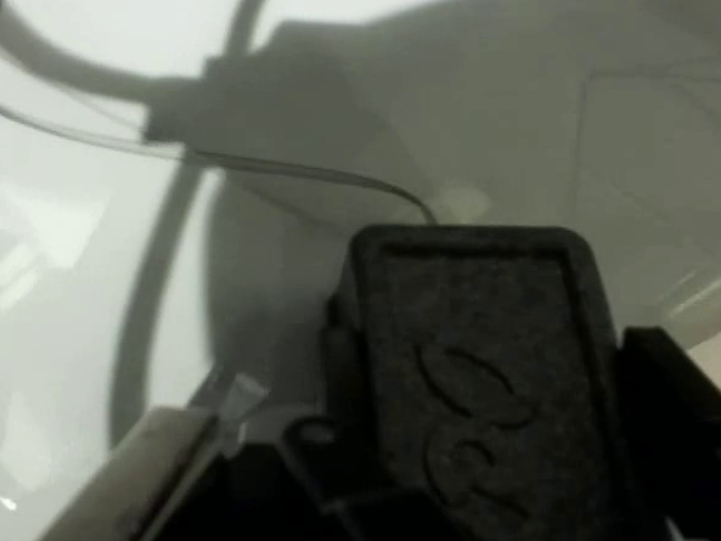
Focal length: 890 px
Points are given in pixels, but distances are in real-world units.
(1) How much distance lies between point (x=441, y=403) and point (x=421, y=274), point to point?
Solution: ~27 millimetres.
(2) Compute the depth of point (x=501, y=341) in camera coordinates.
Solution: ~162 millimetres.
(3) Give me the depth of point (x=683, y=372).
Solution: ~147 millimetres.
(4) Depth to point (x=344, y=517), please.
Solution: ~97 millimetres.
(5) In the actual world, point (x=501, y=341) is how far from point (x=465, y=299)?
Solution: ~11 millimetres.
